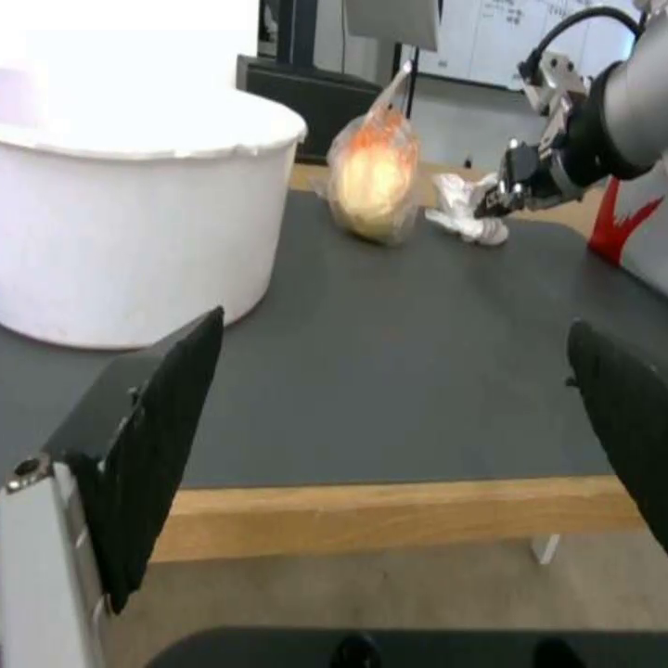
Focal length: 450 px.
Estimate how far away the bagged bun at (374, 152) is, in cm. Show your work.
True size ~ 9.3 cm
Endpoints: (328, 152), (419, 153)
Size in the image = sqrt((419 - 328)**2 + (153 - 152)**2) = 91 px
Distance = focal length * true size / size in the image = 450 * 9.3 / 91 = 46.0 cm
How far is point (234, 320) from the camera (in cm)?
30.5
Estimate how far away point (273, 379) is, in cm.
26.9
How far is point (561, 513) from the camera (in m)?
0.258
